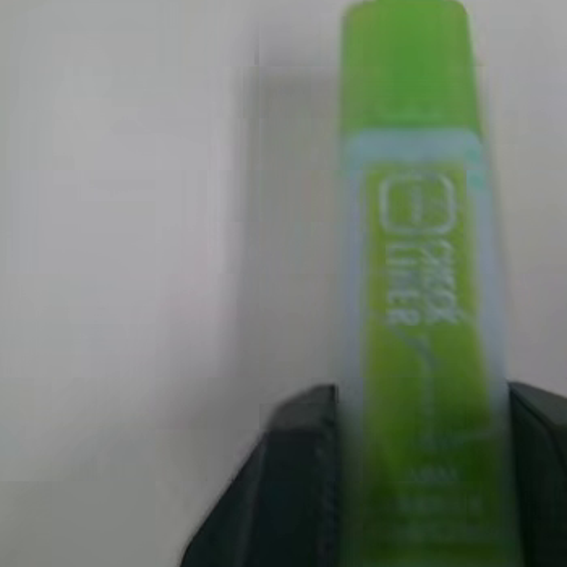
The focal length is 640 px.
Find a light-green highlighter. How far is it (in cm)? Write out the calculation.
Location: (426, 287)
Edge pixels: (345, 307), (500, 304)
Span in the image = √((500 − 345)² + (307 − 304)²) = 155 px
Physical span ≈ 2.1 cm
Depth = focal length × physical span / span in the image = 640 × 2.1 / 155 = 8.7 cm
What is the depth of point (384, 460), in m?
0.08
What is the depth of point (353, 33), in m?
0.11
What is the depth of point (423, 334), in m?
0.09
